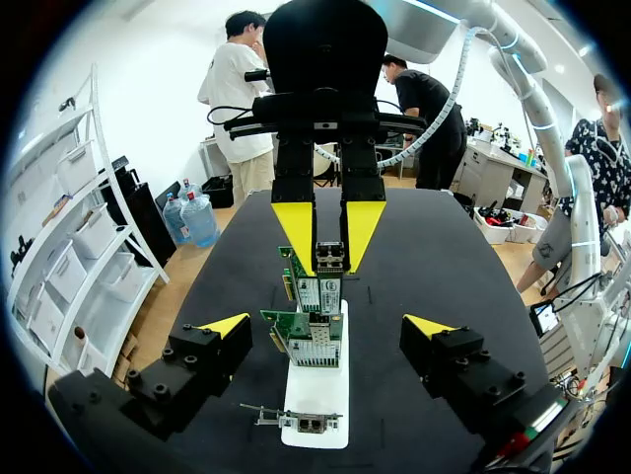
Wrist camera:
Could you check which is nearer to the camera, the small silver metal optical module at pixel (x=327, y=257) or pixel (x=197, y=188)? Depth-wise, of the small silver metal optical module at pixel (x=327, y=257) and pixel (x=197, y=188), the nearer is the small silver metal optical module at pixel (x=327, y=257).
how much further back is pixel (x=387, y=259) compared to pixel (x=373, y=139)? How much farther pixel (x=387, y=259) is than pixel (x=373, y=139) from the camera: 287mm.
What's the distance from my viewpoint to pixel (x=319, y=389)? By my estimate, pixel (x=319, y=389) is 217mm from the camera.
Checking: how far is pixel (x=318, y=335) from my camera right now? Along the camera's viewing axis, pixel (x=318, y=335) is 157mm out.
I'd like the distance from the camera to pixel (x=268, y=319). The picture puts pixel (x=268, y=319) at a depth of 157mm.
